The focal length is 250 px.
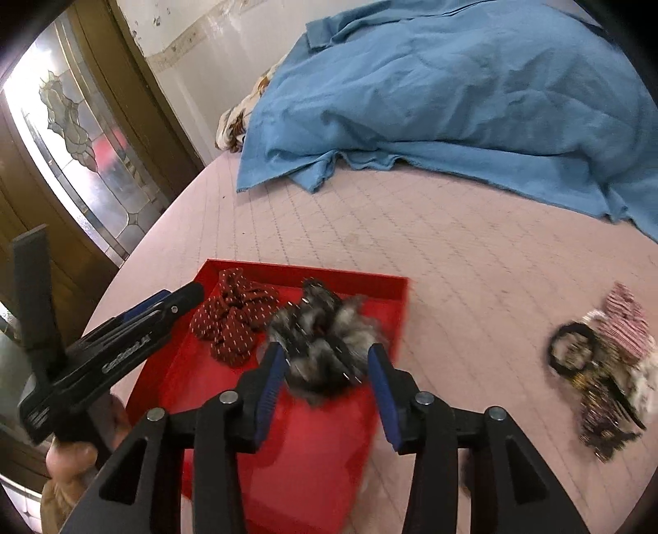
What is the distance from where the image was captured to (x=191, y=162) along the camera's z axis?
2.971 ft

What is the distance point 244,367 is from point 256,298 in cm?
6.8

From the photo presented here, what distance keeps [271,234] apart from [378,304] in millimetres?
192

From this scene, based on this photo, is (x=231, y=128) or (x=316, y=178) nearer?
(x=316, y=178)

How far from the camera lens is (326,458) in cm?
15.7

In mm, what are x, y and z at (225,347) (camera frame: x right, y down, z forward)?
(-90, 57, 211)

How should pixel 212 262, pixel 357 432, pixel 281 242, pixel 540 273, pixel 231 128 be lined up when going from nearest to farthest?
1. pixel 357 432
2. pixel 540 273
3. pixel 212 262
4. pixel 281 242
5. pixel 231 128

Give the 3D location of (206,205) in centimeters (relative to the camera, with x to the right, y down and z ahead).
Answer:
(-25.2, -16.8, 47.9)

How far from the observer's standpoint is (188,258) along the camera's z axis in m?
0.377

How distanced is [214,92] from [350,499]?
3.856 feet

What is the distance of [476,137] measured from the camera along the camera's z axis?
0.288m

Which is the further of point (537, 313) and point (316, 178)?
point (316, 178)

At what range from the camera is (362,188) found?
358mm

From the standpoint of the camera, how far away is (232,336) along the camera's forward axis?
212mm

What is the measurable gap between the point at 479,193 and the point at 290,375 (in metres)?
0.326

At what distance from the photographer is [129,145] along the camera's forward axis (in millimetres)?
635

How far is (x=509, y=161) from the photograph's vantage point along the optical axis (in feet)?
0.888

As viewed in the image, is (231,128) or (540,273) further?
(231,128)

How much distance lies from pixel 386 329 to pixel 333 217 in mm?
182

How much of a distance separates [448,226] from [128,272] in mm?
623

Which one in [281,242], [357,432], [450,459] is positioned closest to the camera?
[450,459]

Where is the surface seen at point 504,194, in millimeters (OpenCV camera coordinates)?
(253, -127, 272)

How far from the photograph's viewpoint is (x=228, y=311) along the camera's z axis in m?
0.244
